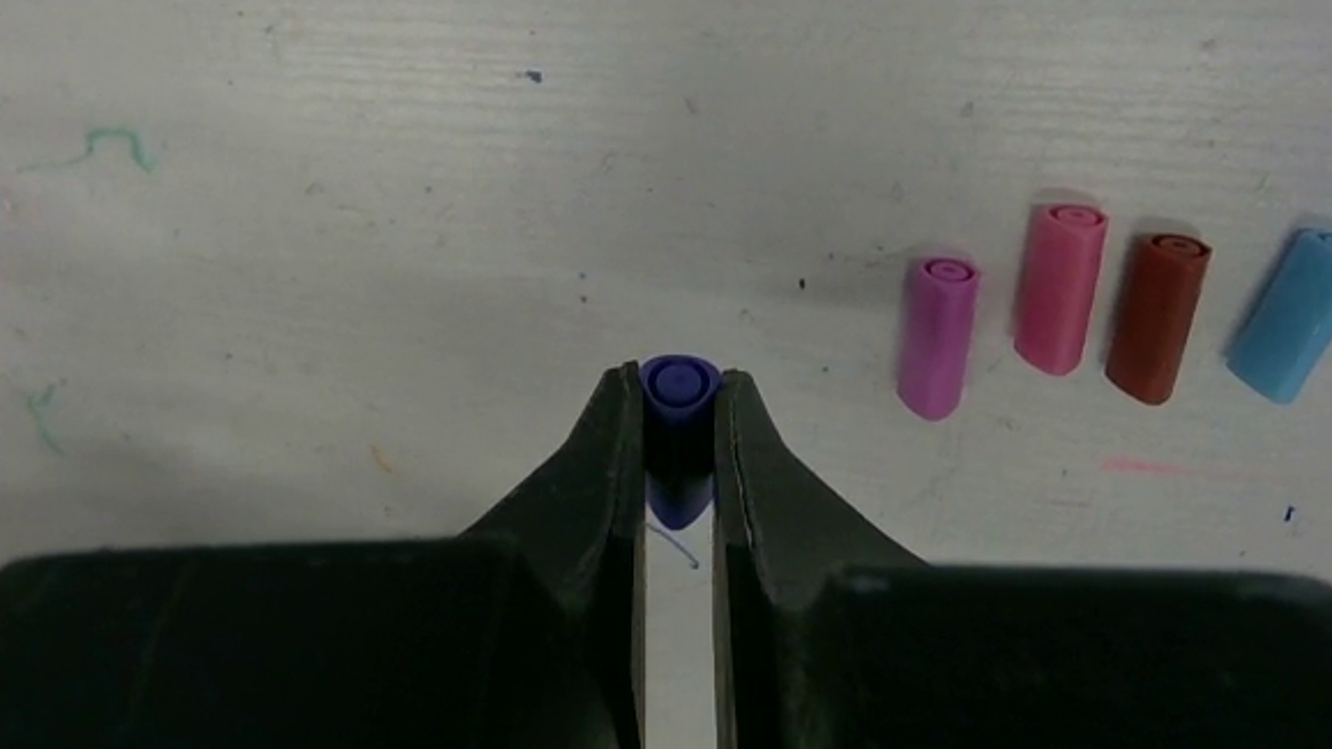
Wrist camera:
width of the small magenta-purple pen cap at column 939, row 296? around 1.3 centimeters
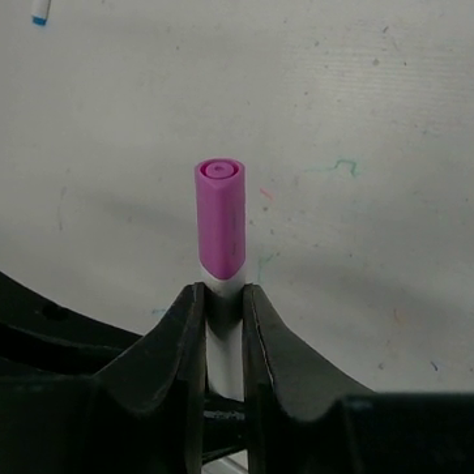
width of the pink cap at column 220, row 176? around 1.1 centimeters
